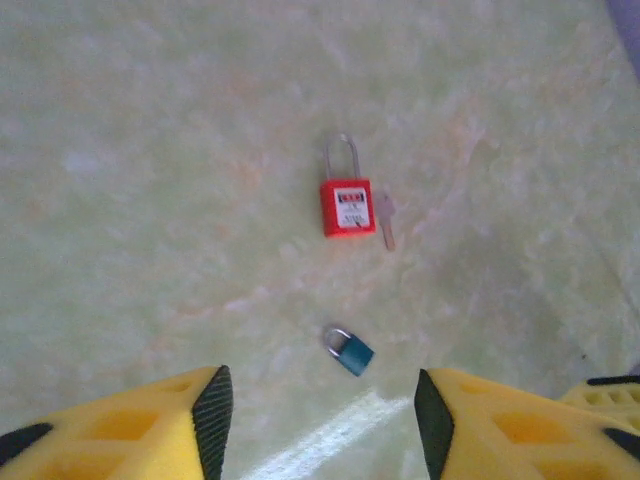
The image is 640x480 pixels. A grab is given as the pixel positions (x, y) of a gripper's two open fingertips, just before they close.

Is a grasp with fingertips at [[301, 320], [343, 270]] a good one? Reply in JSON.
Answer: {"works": false, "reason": "misses"}

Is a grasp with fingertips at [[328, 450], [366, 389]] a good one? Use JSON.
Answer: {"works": false, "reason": "misses"}

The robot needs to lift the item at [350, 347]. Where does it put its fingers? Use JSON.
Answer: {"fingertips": [[331, 336], [372, 371]]}

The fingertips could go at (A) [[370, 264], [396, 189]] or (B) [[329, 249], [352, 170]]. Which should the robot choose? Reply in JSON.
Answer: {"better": "B", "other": "misses"}

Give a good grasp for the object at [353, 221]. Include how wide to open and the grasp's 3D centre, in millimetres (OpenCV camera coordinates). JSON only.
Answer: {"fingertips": [[310, 212], [376, 209]], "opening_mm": 60, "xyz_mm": [20, -24, 332]}

